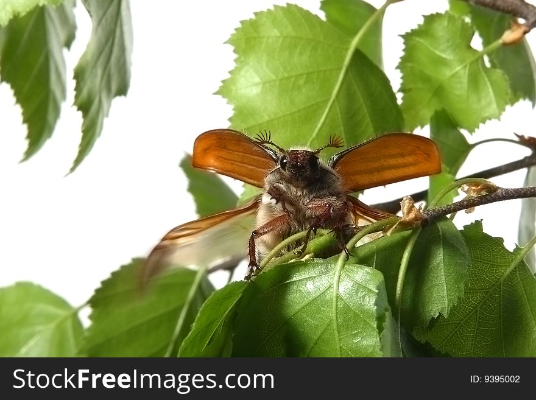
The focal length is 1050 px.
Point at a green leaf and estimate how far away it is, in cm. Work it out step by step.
Position in the image: (305, 83)
Edge pixels: (228, 41), (400, 123)
Size in pixels = √((400 - 228)² + (123 - 41)²) = 191 px
Real size ≈ 3.4 cm
Depth = focal length · real size / size in pixels = 1050 · 3.4 / 191 = 18.7 cm
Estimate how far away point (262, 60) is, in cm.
18.9
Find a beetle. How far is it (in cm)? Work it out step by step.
Position in the image: (288, 195)
Edge pixels: (147, 258), (437, 146)
Size in pixels = √((437 - 147)² + (258 - 146)²) = 311 px
Real size ≈ 4.5 cm
Depth = focal length · real size / size in pixels = 1050 · 4.5 / 311 = 15.2 cm
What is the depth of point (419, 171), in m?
0.150
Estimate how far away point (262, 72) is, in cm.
18.8
